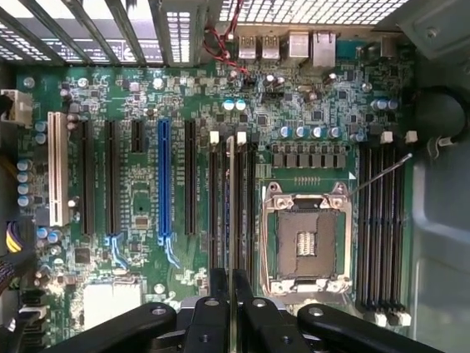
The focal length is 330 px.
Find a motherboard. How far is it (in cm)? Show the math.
Pixel: (137, 209)
Opposite edges: (17, 202), (409, 181)
Size in the image = sqrt((409 - 17)^2 + (202 - 181)^2) = 393 px
Actual size ≈ 31.6 cm
Depth = focal length * actual size / size in the image = 330 * 31.6 / 393 = 26.5 cm
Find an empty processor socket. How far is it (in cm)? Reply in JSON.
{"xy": [305, 237], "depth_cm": 26.9}
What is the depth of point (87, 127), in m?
0.248
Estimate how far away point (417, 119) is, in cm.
26.7
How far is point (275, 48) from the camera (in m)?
0.246
